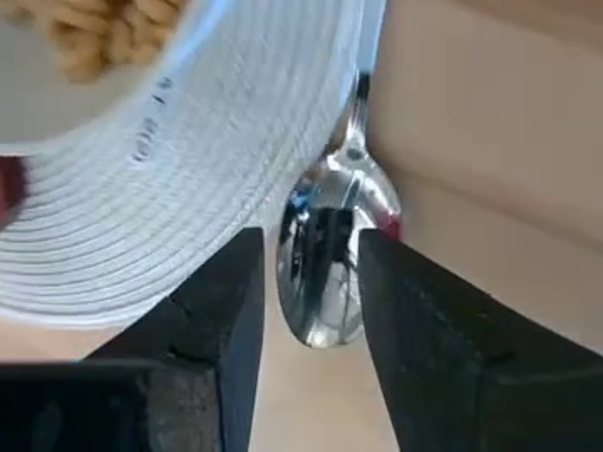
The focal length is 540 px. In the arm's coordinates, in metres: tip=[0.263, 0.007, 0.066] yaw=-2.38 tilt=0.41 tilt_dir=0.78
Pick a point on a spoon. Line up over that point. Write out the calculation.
Spoon: pixel (329, 251)
Where the gripper would land: (389, 139)
Gap right in the picture ≈ -0.012 m
Gap up in the picture ≈ -0.031 m
Picture right, in the arm's axes = (cos(yaw), sin(yaw)) = (cos(-2.38), sin(-2.38)) = (-0.724, -0.690)
Picture up, in the arm's axes = (-sin(yaw), cos(yaw)) = (0.690, -0.724)
Move = gap right × picture right + gap up × picture up = -0.012 × (-0.724, -0.690) + (-0.031) × (0.690, -0.724) = (-0.013, 0.031) m
Goal = tip + move = (0.263, 0.007) + (-0.013, 0.031) = (0.250, 0.038) m
Length of the move = √((-0.013)² + 0.031²) = 0.034 m
Lined up to begin with (within 0.02 m)? 0.034 ≥ 0.02, so no
